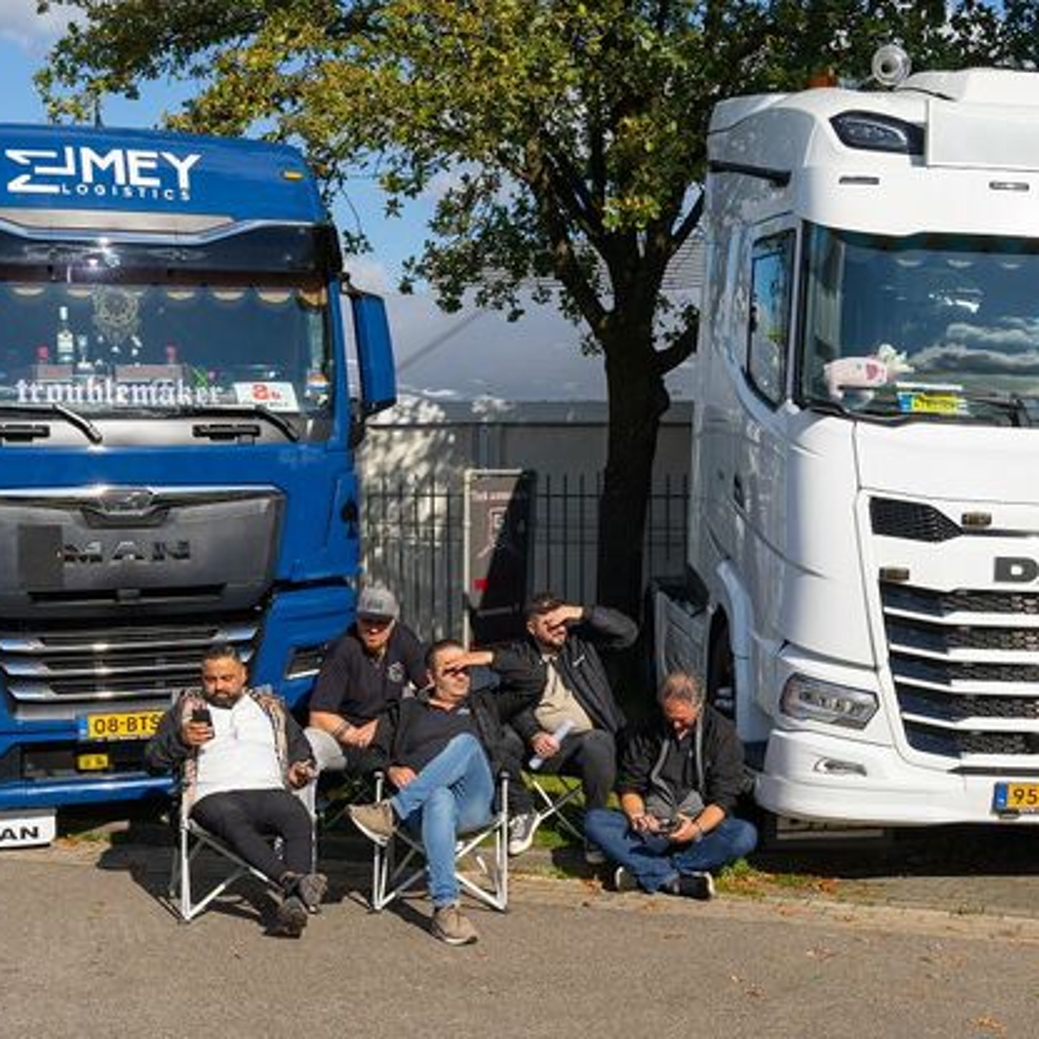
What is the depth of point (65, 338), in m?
9.055
